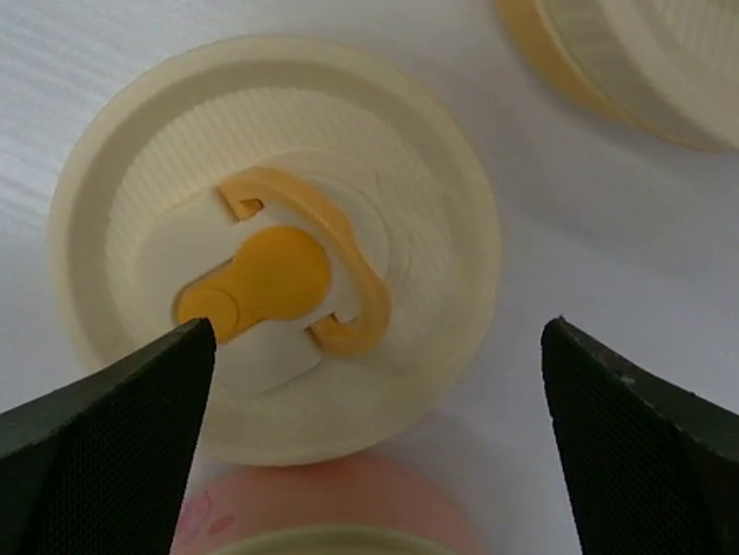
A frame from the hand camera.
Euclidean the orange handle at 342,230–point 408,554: 8.6 cm
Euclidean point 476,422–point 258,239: 9.6 cm
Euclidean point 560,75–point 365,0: 5.4 cm
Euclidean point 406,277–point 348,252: 3.5 cm
